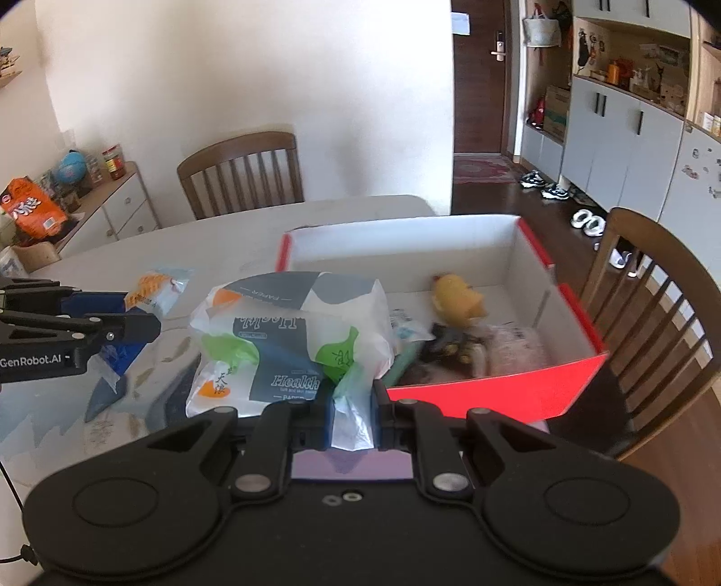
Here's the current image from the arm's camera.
Let me know the depth of pixel (434, 302). (in centimeters) No need to be exact.
39 centimeters
Between pixel (131, 256) and pixel (434, 302), what's the distance? (in centimeters) No need to be exact.
61 centimeters
Please estimate how far pixel (482, 38) lies from pixel (151, 248). (in centimeters) No need to be exact.
289 centimeters
Does pixel (151, 248) lie beyond 130 centimeters of the camera?
No
Report the depth value at pixel (482, 38). (in centimeters) No need to be exact.
193 centimeters
How far does the camera sit from pixel (131, 256)? (in centimeters) No need to be exact.
59 centimeters
